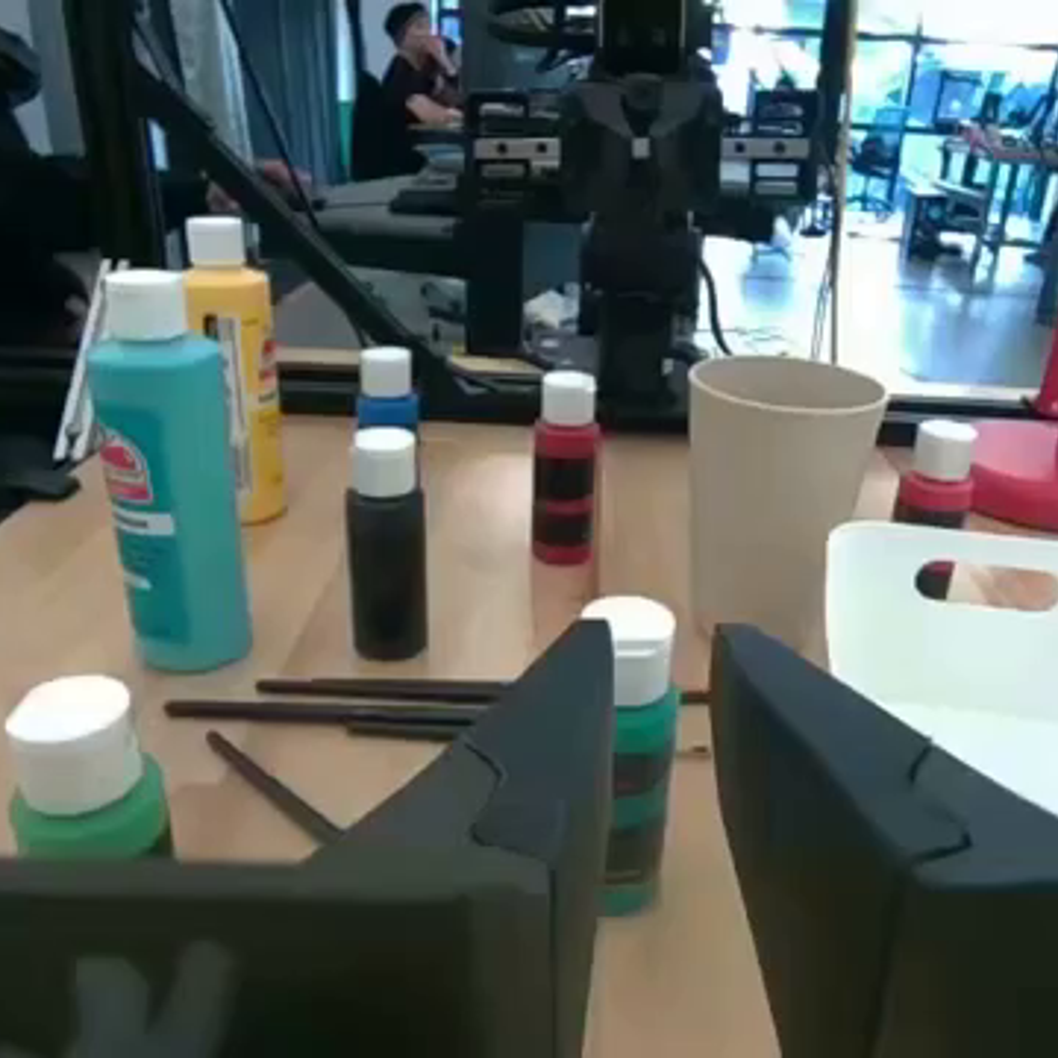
Does the black bottle at (x=380, y=498) measure wider than 10 mm across?
=> yes
The black bottle at (x=380, y=498) length in millimetres? Digits only.
=> 102
From end to end, how long is the blue bottle at (x=160, y=401) in millimetres? Digits only.
=> 163
